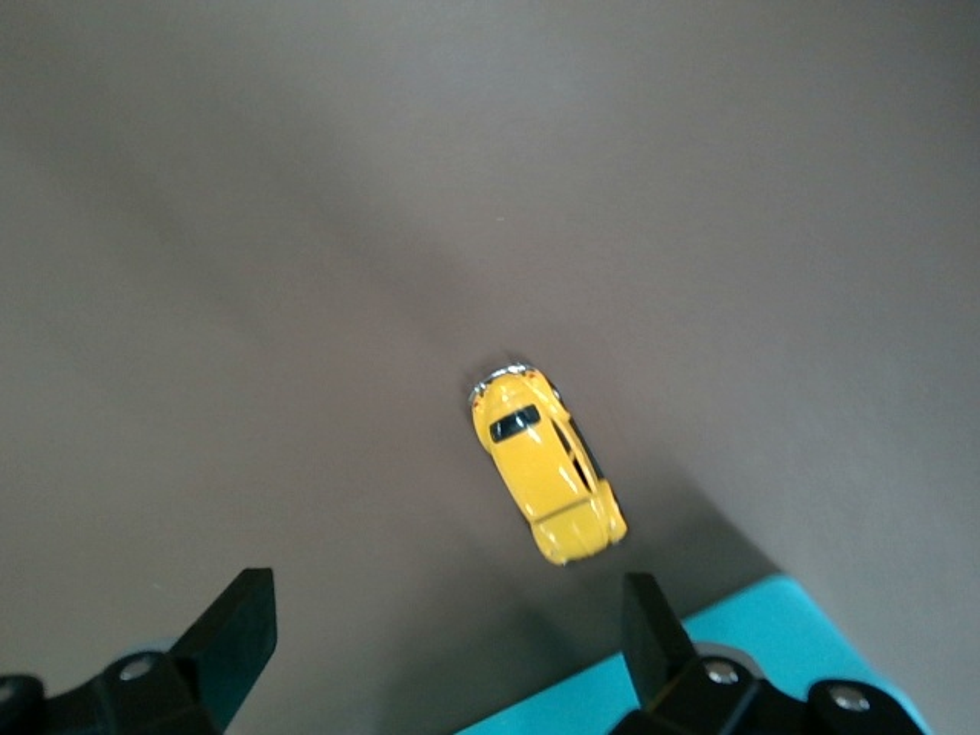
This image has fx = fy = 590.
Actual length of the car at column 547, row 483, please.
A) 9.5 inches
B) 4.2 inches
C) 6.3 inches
B

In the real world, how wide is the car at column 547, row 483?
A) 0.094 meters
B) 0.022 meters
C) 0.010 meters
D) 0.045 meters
D

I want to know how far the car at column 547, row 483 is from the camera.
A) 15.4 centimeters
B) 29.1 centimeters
B

